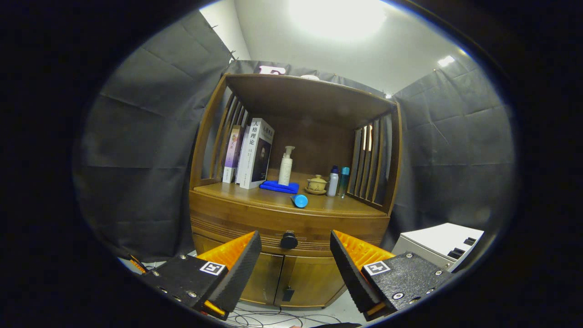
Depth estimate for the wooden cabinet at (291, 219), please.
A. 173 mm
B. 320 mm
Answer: B.
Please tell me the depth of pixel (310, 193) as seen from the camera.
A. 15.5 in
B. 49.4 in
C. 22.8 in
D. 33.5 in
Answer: C.
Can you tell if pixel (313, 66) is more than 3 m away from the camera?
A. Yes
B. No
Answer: B.
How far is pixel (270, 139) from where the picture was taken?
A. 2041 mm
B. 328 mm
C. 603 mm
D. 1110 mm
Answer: C.
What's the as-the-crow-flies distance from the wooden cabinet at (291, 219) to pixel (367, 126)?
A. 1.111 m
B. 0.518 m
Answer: B.
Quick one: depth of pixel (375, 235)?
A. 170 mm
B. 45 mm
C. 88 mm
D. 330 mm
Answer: D.
